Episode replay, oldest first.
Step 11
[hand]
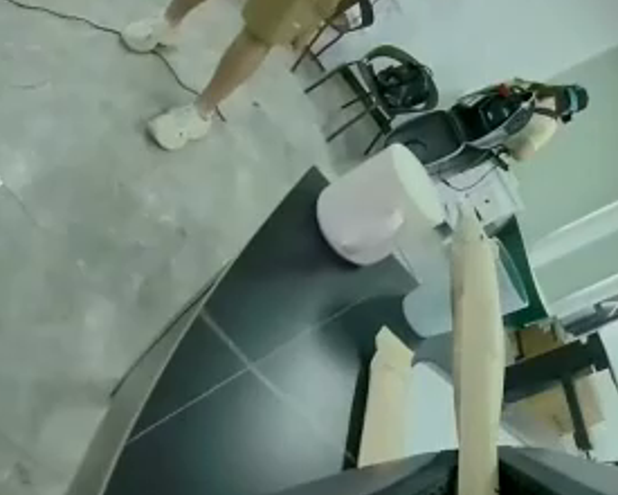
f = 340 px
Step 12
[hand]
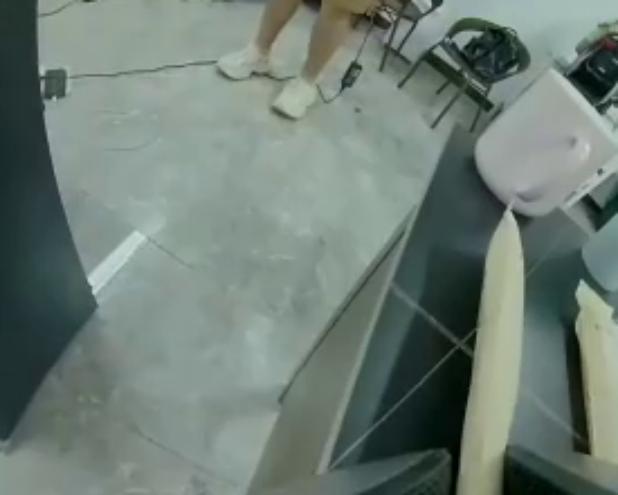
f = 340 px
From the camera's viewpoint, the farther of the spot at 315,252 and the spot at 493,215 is the spot at 315,252.
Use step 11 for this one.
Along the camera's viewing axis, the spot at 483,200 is two hundred fifty-one centimetres out.
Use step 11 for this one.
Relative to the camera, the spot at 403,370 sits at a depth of twenty-eight centimetres.
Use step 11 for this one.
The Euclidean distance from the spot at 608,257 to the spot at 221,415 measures four hundred thirty centimetres.
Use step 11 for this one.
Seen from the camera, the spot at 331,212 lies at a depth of thirty centimetres.
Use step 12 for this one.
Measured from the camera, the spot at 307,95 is one hundred fifty-two centimetres away.
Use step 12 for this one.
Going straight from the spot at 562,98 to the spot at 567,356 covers seventeen centimetres.
